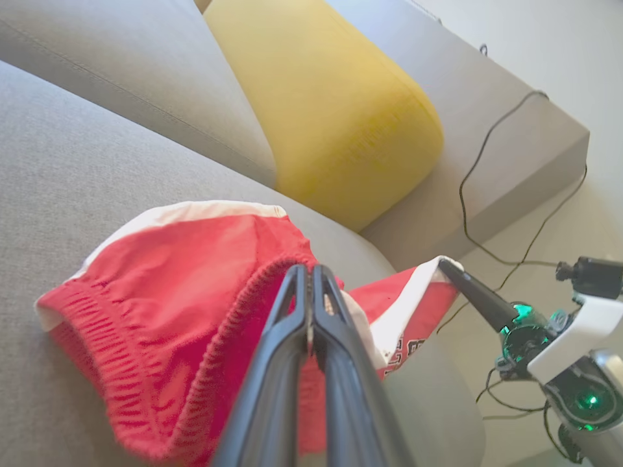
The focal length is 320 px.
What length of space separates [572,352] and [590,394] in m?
0.05

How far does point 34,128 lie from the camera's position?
223mm

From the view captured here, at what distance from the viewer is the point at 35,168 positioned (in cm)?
20.1

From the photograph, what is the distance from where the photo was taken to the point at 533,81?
1055 mm

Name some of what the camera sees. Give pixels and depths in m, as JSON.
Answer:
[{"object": "yellow cushion", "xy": [334, 110], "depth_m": 0.743}]

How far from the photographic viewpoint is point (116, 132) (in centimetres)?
29.8

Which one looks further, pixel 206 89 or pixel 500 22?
pixel 500 22

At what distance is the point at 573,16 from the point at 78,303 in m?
1.52

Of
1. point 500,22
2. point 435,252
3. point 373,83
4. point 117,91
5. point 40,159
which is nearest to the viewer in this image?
point 40,159

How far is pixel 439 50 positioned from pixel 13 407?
47.37 inches

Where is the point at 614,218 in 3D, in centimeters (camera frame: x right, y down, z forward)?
(83.5, -4.1, 84.9)

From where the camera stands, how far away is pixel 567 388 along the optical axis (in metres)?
0.25

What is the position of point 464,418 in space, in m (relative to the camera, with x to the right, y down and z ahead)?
(0.260, 0.313, 0.516)

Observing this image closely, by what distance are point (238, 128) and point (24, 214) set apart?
0.51 meters

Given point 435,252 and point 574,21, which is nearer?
point 435,252

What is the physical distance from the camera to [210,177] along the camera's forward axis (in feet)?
1.21

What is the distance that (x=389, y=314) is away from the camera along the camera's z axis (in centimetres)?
25.4

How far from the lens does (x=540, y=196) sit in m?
0.89
